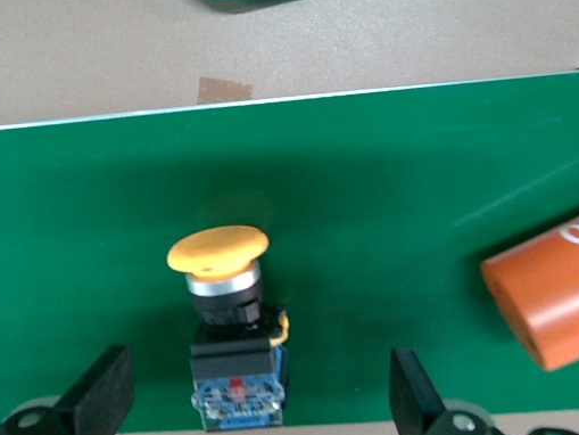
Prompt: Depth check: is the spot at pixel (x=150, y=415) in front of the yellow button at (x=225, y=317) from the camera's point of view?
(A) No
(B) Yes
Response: A

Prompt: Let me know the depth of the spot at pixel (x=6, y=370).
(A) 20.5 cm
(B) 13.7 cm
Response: A

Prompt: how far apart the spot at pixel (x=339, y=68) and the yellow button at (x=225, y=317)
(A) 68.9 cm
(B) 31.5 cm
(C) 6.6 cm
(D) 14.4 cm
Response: D

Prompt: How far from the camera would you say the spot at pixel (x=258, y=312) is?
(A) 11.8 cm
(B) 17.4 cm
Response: B

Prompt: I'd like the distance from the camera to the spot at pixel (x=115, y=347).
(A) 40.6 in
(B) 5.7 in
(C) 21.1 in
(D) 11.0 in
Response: B

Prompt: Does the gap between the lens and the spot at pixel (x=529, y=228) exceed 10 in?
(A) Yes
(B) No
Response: B

